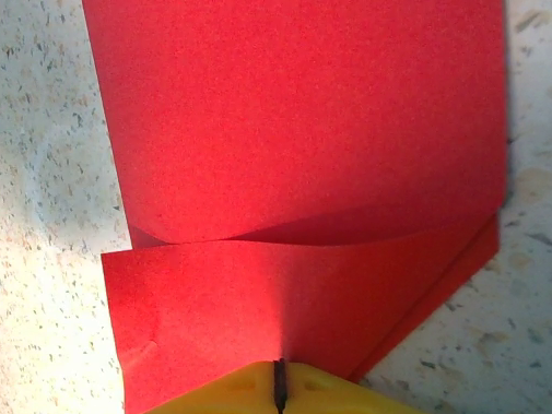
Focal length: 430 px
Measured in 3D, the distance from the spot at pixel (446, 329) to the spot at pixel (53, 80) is 13.4 cm.
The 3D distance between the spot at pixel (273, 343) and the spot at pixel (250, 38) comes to 6.3 cm.
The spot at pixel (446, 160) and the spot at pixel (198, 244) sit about 6.2 cm from each other.
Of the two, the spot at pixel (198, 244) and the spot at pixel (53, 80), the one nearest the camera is the spot at pixel (198, 244).
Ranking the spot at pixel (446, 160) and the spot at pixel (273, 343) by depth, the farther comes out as the spot at pixel (273, 343).
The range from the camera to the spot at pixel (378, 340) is 7.6 cm.
